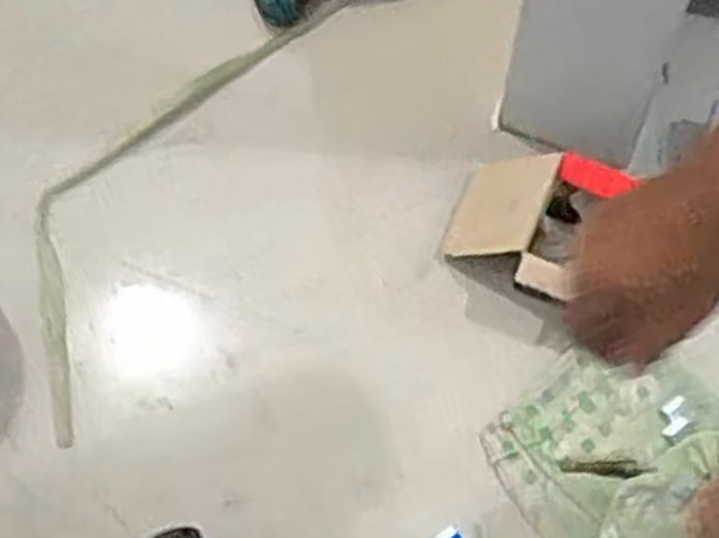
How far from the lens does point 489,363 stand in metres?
0.932

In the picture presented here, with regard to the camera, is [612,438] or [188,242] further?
[188,242]

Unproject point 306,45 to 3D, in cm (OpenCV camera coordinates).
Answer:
(-5.9, -24.9, 110.0)

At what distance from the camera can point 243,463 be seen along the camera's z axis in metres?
0.899

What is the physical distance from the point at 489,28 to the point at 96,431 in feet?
1.986

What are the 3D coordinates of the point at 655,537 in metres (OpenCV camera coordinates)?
(0.250, 0.225, 0.845)

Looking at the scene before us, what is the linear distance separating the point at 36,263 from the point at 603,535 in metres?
0.579

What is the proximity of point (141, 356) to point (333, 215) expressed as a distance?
0.235 meters

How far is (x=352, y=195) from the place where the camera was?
1034mm

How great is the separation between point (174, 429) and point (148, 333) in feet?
0.319

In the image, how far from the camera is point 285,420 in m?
0.920

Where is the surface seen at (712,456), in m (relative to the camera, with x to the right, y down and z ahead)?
(0.312, 0.165, 0.876)

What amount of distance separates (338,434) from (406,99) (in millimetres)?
400

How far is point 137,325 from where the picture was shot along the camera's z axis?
0.952 m

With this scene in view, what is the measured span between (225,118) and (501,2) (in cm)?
34.4

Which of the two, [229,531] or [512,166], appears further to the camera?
[512,166]

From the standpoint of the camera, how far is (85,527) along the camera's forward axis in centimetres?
87.0

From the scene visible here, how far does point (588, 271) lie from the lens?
0.536 m

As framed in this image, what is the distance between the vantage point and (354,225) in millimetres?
1019

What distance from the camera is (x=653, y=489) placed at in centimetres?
86.6

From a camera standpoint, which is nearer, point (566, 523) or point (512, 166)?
point (566, 523)
